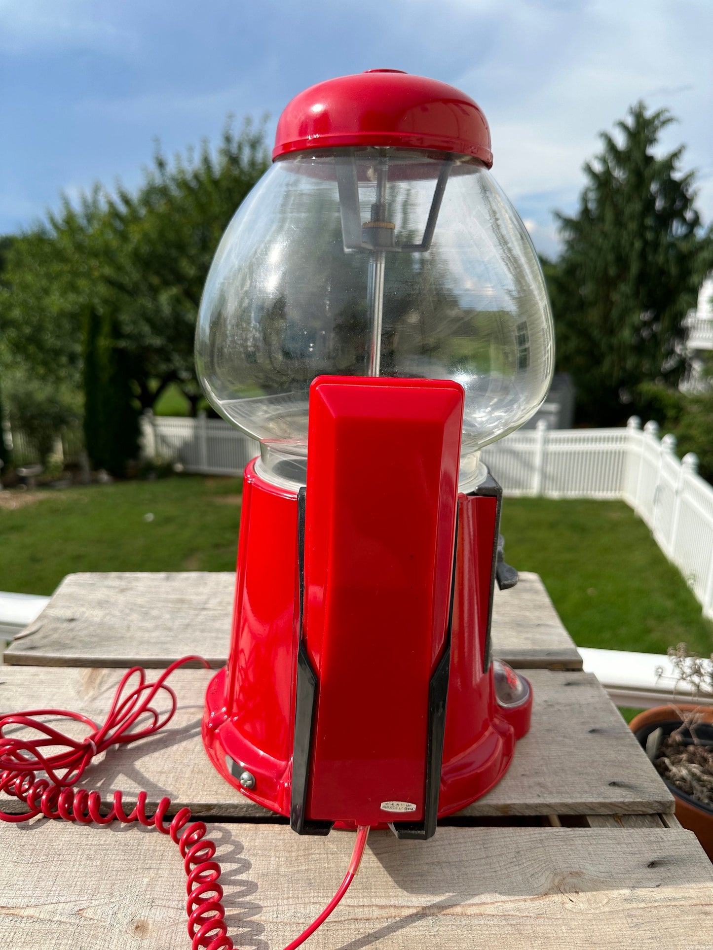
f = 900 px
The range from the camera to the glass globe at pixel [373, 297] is 47.5 cm.
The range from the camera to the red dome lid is 39.6 cm.
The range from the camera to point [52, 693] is 51.3 cm.
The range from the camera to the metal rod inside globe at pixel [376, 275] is 47.5 cm.
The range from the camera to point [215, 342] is 53.6 cm.
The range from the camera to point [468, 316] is 50.0 cm.
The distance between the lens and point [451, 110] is 40.8 cm.
